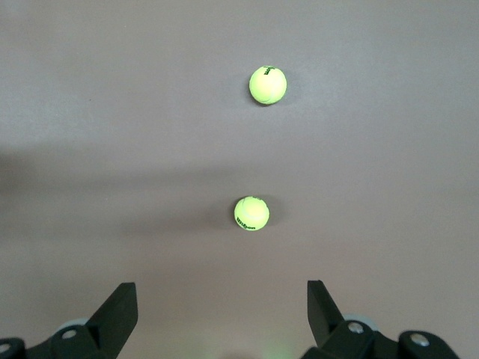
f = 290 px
I need to move sideways to line up with the yellow-green tennis ball @ (268, 80), and the move is 6 centimetres to the right.
Along the tool axis, the yellow-green tennis ball @ (268, 80) sits beyond the tool tip by 37 centimetres.
The vertical component of the yellow-green tennis ball @ (268, 80)'s offset from the gripper axis, in the wrist image, is 20 centimetres up.
